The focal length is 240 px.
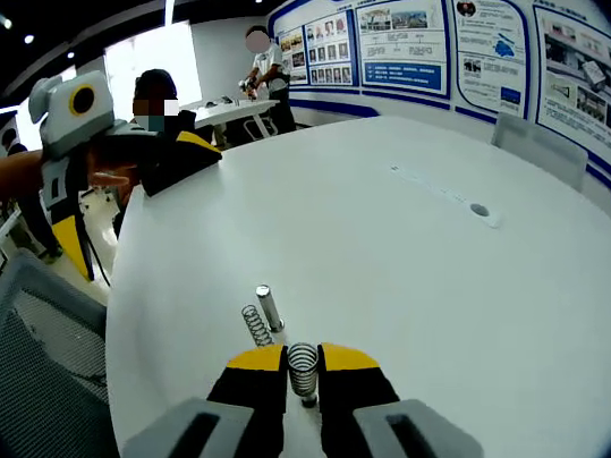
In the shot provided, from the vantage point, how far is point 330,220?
358 millimetres

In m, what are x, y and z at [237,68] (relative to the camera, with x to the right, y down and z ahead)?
(-1.275, -3.041, 3.659)

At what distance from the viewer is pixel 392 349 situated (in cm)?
18.6

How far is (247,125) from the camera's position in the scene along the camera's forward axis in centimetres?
224.0

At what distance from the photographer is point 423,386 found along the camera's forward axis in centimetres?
15.1

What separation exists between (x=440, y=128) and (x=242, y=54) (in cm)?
433.3

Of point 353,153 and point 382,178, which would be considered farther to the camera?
point 353,153

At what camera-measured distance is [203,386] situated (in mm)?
168

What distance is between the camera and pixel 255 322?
220mm

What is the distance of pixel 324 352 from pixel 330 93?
3589 mm

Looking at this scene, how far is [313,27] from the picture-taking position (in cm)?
257.1

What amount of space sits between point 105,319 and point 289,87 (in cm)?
455.2

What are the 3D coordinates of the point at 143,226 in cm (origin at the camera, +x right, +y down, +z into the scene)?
(-33.4, -0.7, 41.3)

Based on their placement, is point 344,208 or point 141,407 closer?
point 141,407

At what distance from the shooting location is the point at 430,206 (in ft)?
1.195

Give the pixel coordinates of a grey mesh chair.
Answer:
[40,373]

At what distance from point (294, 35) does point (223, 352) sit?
4356 millimetres

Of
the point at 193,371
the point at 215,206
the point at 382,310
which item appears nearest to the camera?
the point at 193,371
